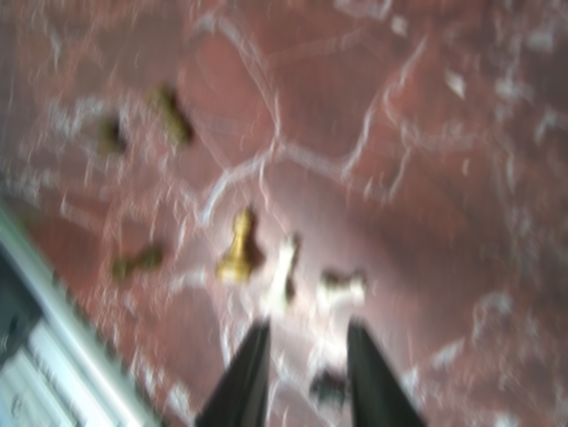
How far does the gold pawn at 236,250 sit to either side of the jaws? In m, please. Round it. About 0.05 m left.
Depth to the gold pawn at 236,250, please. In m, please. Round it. Close to 0.18 m.
